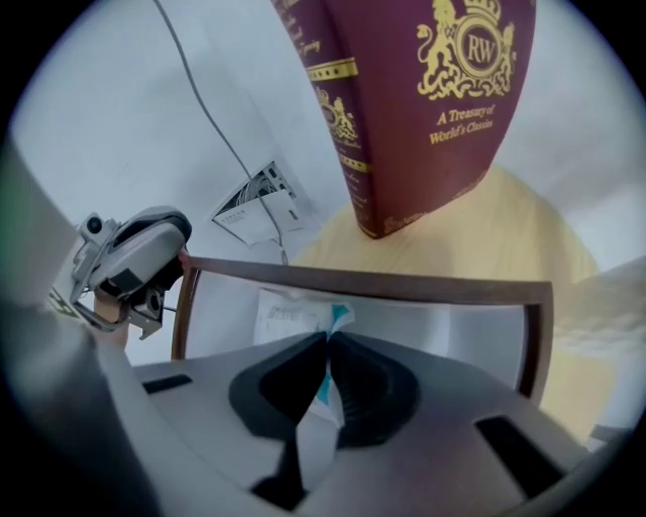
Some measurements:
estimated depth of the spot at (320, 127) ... 13.7 inches
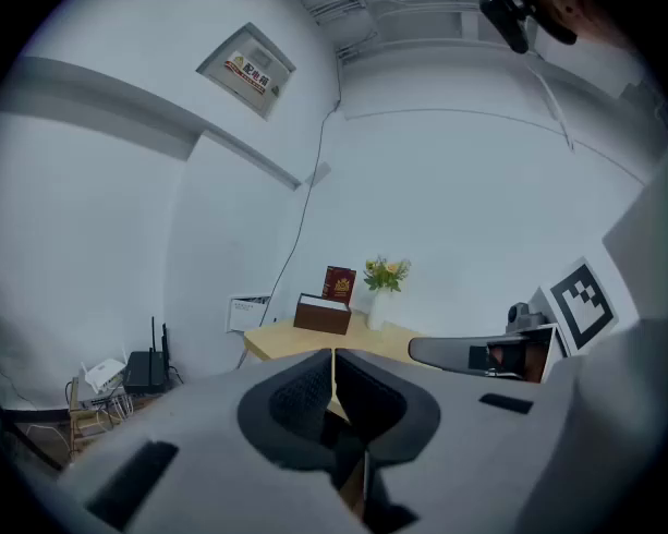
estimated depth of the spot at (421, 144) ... 30.9 inches
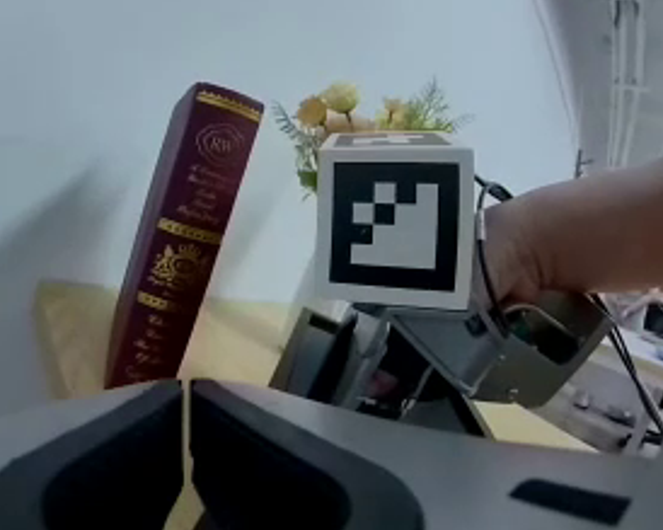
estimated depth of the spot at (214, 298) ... 19.7 inches
